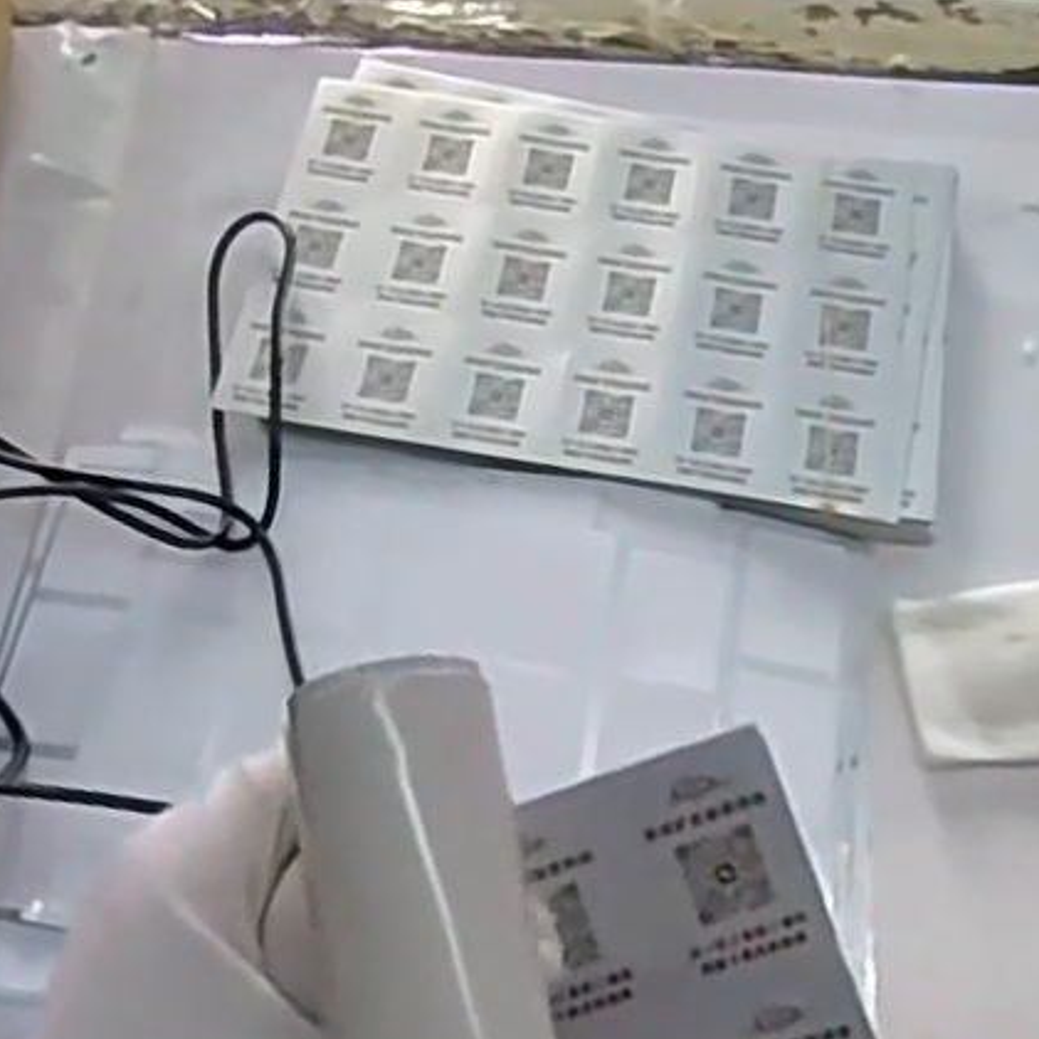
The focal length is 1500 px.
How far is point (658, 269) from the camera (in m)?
0.473
